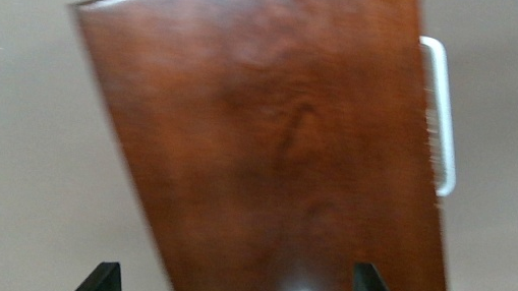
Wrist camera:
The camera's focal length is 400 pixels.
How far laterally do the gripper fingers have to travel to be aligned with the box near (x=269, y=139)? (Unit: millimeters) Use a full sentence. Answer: To line the gripper up with the box near (x=269, y=139), it needs to move 15 millimeters to the right.
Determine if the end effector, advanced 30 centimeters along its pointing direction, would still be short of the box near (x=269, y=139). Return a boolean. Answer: false
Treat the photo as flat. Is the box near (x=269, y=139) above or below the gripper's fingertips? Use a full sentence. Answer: In the photo, the box near (x=269, y=139) is above the gripper's fingertips.
